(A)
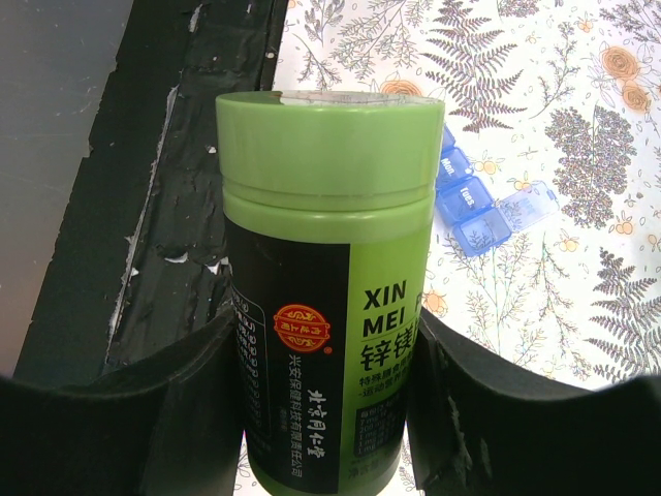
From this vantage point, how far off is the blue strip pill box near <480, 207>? Around 31.3 centimeters.
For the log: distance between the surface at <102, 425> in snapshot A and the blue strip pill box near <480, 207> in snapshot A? I'd say 30.6 centimeters.
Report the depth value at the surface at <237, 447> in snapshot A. Its depth is about 11.4 centimeters.
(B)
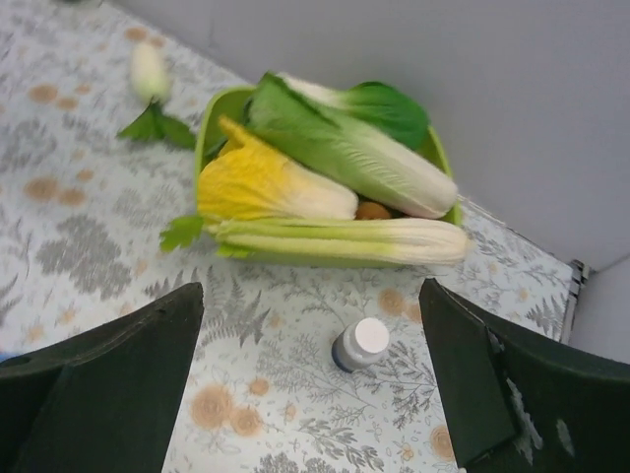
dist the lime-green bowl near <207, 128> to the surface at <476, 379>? I get 49.5 centimeters.
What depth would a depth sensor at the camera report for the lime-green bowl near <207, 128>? Roughly 51.8 centimeters from the viewpoint.
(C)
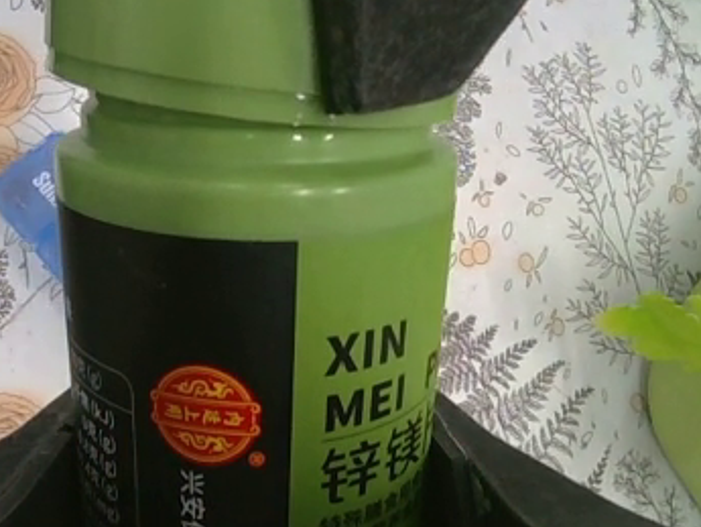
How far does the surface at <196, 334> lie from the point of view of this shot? 8.5 centimeters, roughly.
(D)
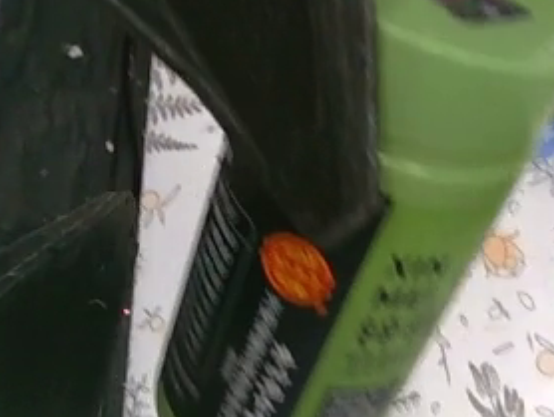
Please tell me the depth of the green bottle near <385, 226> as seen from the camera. Its depth is about 11.4 centimeters.
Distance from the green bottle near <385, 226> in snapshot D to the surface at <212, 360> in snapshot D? The distance is about 4.5 centimeters.
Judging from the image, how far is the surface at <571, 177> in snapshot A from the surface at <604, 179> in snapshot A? Approximately 3.3 centimeters.
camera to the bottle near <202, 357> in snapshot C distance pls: I'd estimate 8.6 centimeters.
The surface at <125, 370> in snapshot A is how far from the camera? The depth is 8.2 centimeters.
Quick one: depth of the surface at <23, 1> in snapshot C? Estimated at 31.9 centimeters.
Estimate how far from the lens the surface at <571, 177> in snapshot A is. 35.9 centimeters.
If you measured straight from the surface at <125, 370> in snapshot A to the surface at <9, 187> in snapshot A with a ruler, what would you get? That's roughly 30.1 centimeters.
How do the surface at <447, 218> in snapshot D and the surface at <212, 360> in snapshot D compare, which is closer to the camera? The surface at <447, 218> in snapshot D, by the look of it.
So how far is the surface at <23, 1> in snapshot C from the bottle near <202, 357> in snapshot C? The distance is about 28.7 centimeters.
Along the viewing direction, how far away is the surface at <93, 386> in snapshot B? Maybe 7.6 centimeters.
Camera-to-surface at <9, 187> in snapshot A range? 29.8 centimeters, roughly.
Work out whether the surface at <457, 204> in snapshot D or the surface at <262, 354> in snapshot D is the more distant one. The surface at <262, 354> in snapshot D is deeper.
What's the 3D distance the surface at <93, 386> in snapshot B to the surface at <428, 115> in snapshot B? ~60.1 centimeters
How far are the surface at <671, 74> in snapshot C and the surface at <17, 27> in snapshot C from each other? ~31.9 centimeters
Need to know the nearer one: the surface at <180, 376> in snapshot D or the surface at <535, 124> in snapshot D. Pretty sure it's the surface at <535, 124> in snapshot D.
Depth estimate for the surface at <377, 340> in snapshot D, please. Its depth is about 13.0 centimeters.
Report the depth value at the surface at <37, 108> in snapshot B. Approximately 56.7 centimeters.
